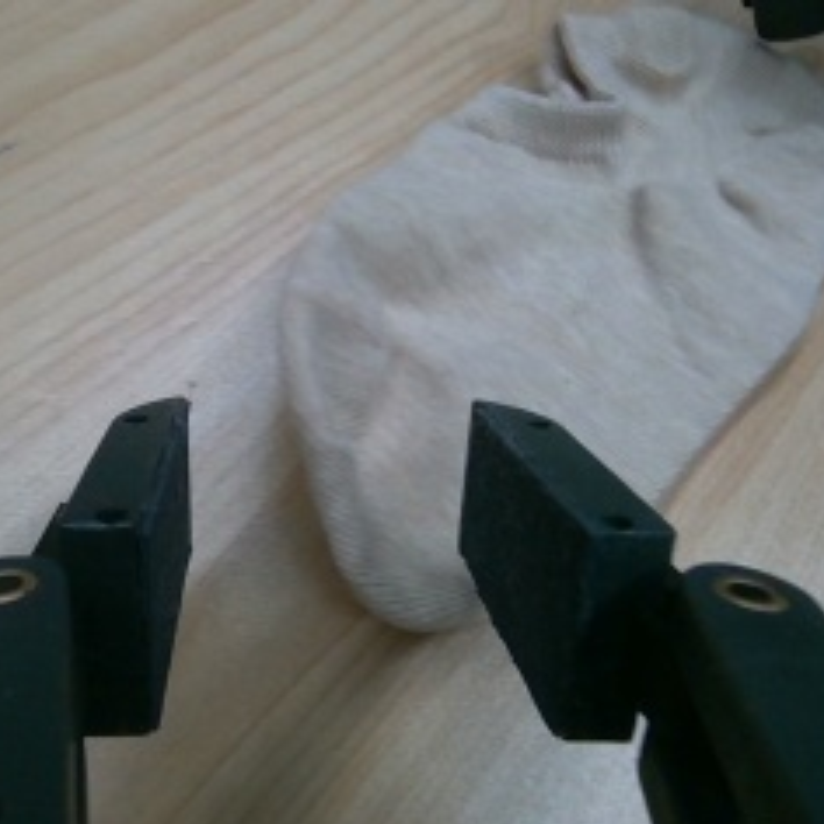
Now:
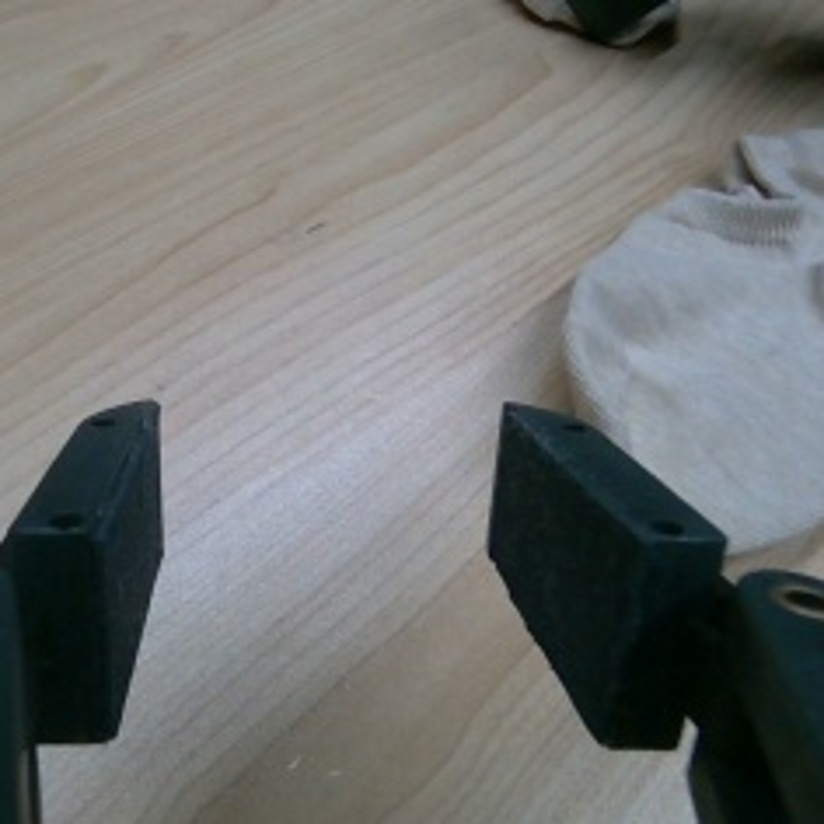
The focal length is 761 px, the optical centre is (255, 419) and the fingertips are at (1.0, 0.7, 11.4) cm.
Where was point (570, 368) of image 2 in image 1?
[288, 353]
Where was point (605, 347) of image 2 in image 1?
[346, 319]
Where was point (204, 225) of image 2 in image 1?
out of view
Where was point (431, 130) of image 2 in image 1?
[182, 9]
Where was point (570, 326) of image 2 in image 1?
[291, 294]
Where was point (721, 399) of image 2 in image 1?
[501, 382]
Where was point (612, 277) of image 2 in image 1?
[370, 217]
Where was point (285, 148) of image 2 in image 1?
out of view
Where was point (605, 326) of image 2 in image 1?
[353, 287]
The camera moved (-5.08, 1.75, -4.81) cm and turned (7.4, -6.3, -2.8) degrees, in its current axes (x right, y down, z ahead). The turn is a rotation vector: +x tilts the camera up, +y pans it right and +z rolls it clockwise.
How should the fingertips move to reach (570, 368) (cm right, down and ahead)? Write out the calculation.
Match in image 1: (288, 353)
Lens distortion: small
Without the rotation = (288, 353) rotated by (-7.4, 6.3, 2.8) degrees = (373, 455)
Parallax in x = 373 - 570 = -197 px
Pixels from centre = 373 - 255 = 118 px
Depth = (focal length × move right - pixels from centre × move ahead) / parallax = (761 × (-5.08) - 118 × (-4.81)) / (-197) = (-3865.88 - (-567.58)) / (-197) = -3298.3 / (-197) = 16.7 cm
Right of the camera = (x - centre x) × depth / focal length = (570 - 255) × 16.7 / 761 = 6.9 cm
Down from the camera = (y - centre y) × depth / focal length = (368 - 419) × 16.7 / 761 = -1.1 cm
Offset = (right, down, depth) - fingertips = (6.9, -1.1, 16.7) - (1.0, 0.7, 11.4) = (5.9, -1.8, 5.3) cm
Would closing now pinch that exact spot? no
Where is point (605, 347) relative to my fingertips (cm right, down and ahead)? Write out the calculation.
Match in image 1: (346, 319)
Lens distortion: small
Without the rotation = (346, 319) rotated by (-7.4, 6.3, 2.8) degrees = (434, 424)
Parallax in x = 434 - 605 = -171 px
Pixels from centre = 434 - 255 = 179 px
Depth = (focal length × move right - pixels from centre × move ahead) / parallax = (761 × (-5.08) - 179 × (-4.81)) / (-171) = (-3865.88 - (-860.99)) / (-171) = -3004.89 / (-171) = 17.6 cm
Right of the camera = (x - centre x) × depth / focal length = (605 - 255) × 17.6 / 761 = 8.1 cm
Down from the camera = (y - centre y) × depth / focal length = (347 - 419) × 17.6 / 761 = -1.7 cm
Offset = (right, down, depth) - fingertips = (8.1, -1.7, 17.6) - (1.0, 0.7, 11.4) = (7.1, -2.4, 6.2) cm
Would closing now pinch that exact spot? no
